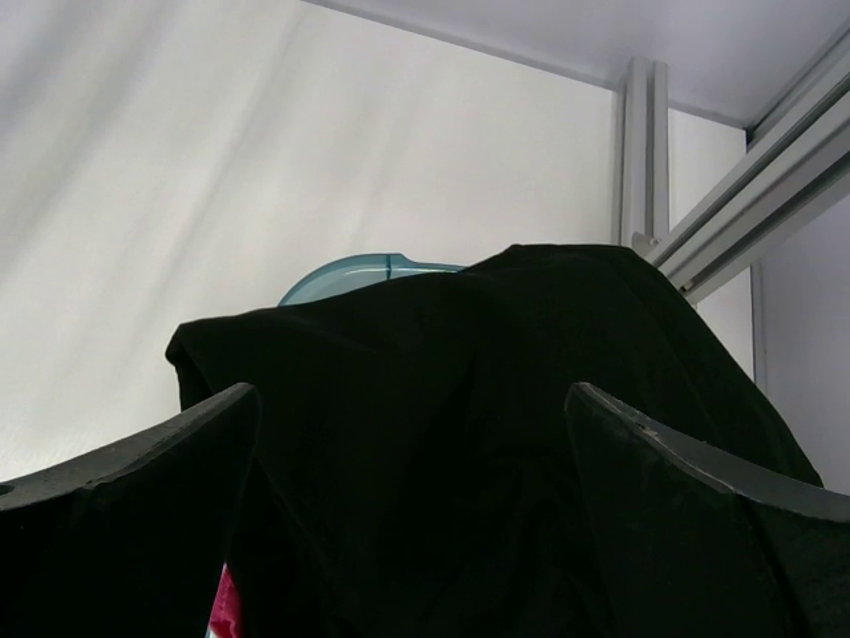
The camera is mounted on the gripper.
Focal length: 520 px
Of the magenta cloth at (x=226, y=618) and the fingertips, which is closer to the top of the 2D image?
The fingertips

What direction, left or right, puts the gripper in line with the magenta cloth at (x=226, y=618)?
Left

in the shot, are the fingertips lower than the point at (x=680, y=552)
No

